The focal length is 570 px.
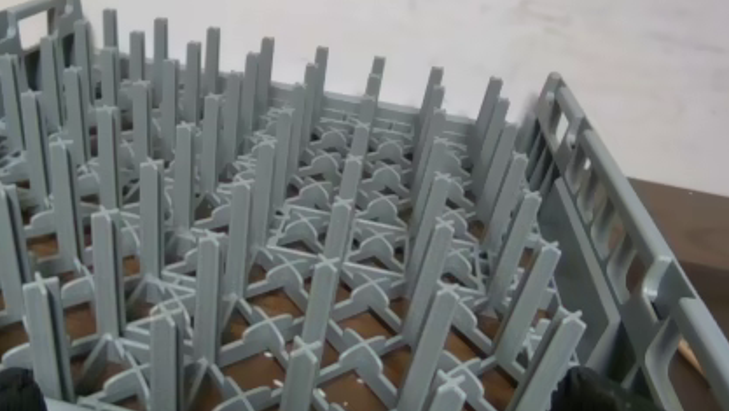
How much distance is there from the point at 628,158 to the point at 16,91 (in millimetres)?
588

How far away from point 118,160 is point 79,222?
5.9 centimetres

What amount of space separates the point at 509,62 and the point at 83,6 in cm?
45.2

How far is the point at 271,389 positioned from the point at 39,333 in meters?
0.118

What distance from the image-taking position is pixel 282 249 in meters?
0.368

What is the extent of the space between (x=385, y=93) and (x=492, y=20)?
0.406 feet

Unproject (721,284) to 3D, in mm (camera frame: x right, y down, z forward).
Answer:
(273, 61, 475)

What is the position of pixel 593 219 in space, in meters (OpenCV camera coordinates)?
(0.144, 0.009, 0.383)

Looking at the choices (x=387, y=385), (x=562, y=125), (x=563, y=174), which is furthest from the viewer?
(x=562, y=125)

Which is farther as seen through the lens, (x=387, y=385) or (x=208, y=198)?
(x=208, y=198)

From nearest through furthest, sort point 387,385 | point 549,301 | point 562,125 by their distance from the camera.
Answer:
point 387,385, point 549,301, point 562,125

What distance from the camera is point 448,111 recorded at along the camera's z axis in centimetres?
60.6

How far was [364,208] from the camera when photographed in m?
0.455

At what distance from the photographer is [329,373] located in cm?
29.7

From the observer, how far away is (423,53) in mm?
579

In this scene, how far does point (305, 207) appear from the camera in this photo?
1.383 ft

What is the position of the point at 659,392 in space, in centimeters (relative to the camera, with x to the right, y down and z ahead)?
(12.7, 8.1, 26.5)

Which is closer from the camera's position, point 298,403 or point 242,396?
point 298,403

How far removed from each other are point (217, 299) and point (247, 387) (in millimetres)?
50

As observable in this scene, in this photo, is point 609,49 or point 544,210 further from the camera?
point 609,49

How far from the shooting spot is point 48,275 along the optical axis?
1.088 ft

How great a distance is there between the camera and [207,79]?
1.802 ft

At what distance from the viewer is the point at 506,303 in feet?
1.240
